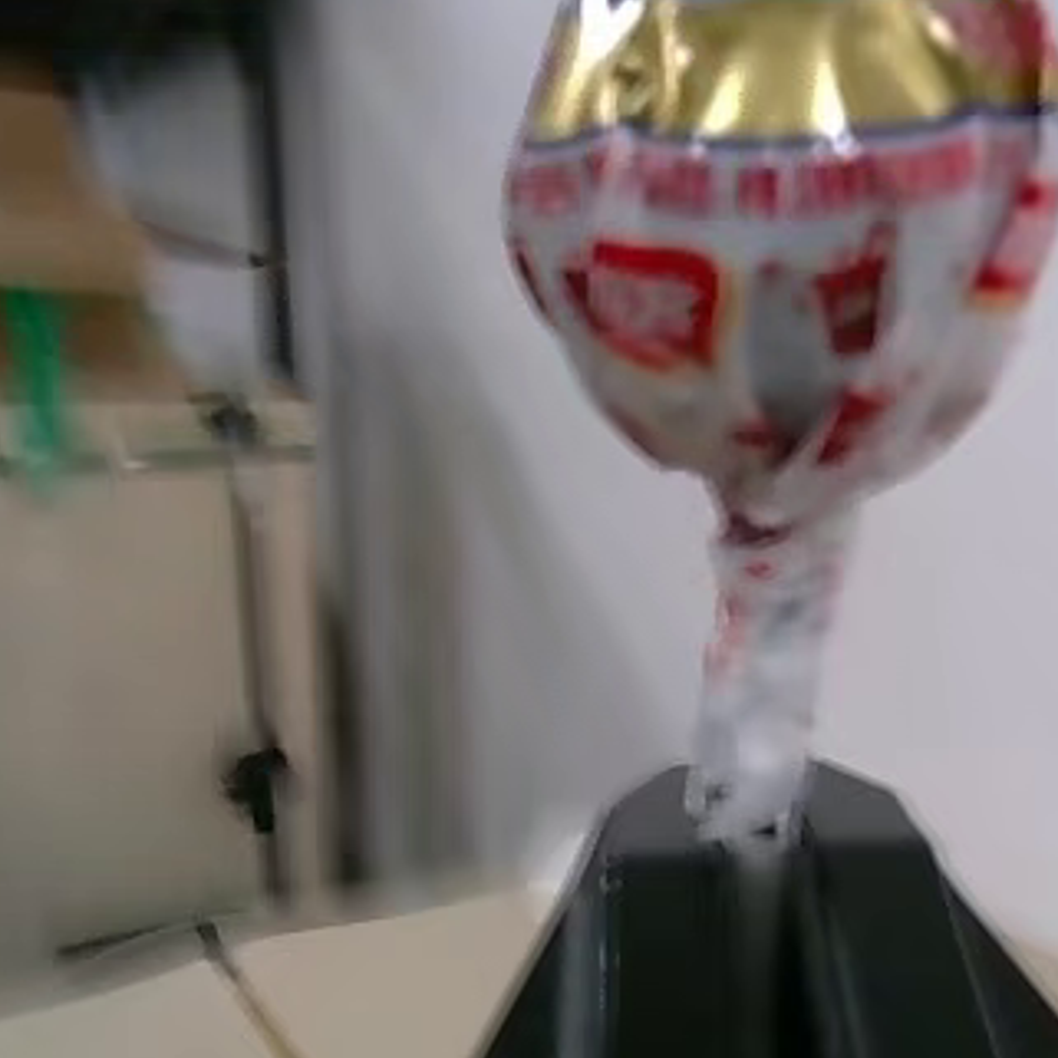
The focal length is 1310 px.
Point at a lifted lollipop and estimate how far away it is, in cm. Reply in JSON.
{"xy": [786, 202], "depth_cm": 7.0}
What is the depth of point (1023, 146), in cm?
7.3
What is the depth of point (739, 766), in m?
0.081
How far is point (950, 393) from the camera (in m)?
0.077
